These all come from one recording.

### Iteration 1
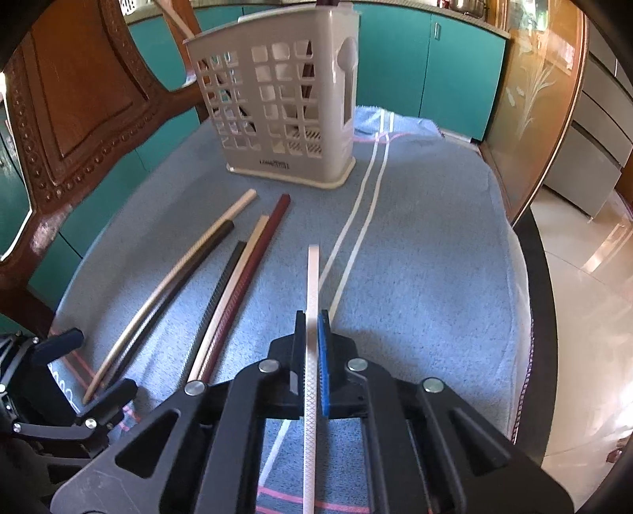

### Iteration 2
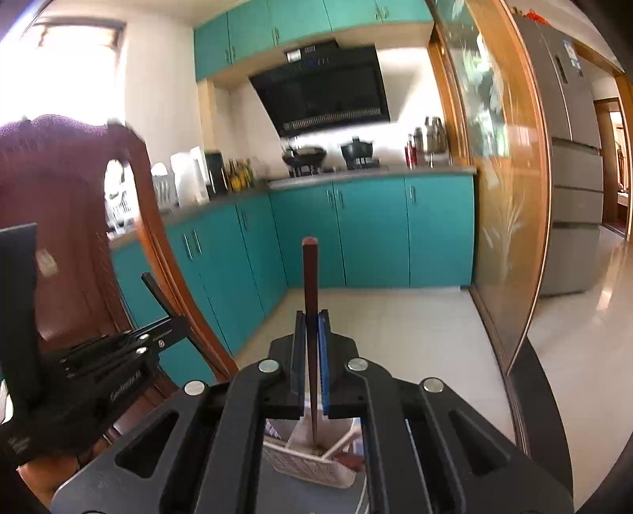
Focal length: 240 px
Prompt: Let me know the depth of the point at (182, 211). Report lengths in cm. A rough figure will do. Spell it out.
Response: Eighty-seven centimetres.

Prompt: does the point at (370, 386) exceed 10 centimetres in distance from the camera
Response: No.

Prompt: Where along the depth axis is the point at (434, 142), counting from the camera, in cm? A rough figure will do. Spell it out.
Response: One hundred forty centimetres.

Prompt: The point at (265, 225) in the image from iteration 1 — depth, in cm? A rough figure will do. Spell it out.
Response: Eighteen centimetres.

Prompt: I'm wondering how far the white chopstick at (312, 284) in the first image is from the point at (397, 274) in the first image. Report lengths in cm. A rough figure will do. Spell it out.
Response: Six centimetres.

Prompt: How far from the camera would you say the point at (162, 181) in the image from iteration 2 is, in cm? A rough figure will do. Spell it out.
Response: Eighty-three centimetres.

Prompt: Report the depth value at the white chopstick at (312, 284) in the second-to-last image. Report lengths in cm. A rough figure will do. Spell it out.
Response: Fifteen centimetres.

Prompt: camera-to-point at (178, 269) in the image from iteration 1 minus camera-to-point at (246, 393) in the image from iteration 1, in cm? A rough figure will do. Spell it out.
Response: Ten centimetres.

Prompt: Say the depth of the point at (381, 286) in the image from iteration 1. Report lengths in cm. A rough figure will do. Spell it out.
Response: Fifteen centimetres.

